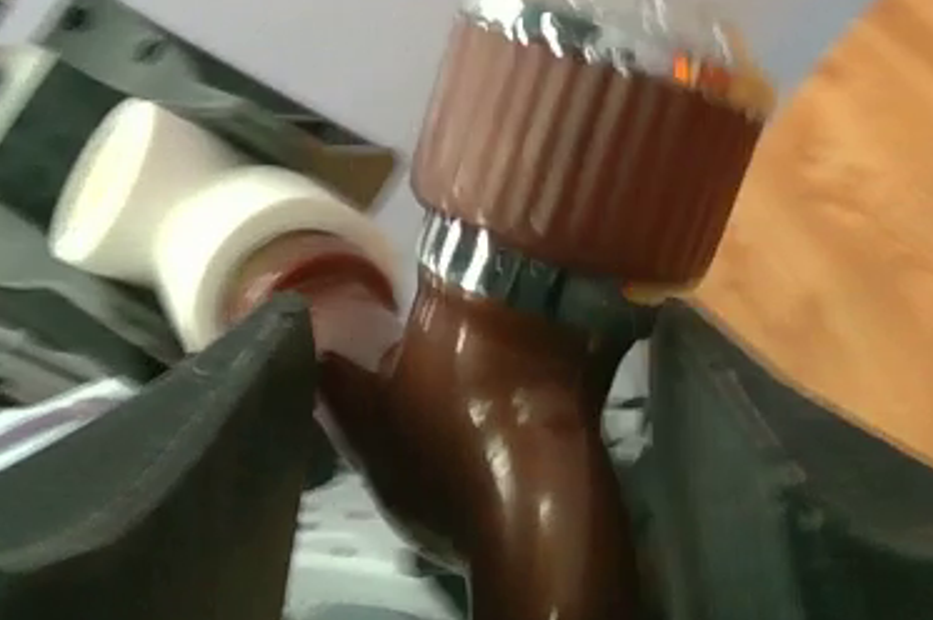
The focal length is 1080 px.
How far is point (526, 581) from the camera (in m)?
0.12
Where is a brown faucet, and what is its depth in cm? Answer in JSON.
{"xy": [591, 118], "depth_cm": 12.3}
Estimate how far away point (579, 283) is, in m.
0.13
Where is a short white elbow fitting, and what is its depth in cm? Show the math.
Location: (163, 213)
Opposite edges: (166, 314), (265, 167)
Size in the image = √((265 − 166)² + (314 − 167)²) = 177 px
True size ≈ 3.2 cm
Distance from the camera = focal length × true size ÷ size in the image = 1080 × 3.2 ÷ 177 = 19.5 cm
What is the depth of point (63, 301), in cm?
25.2
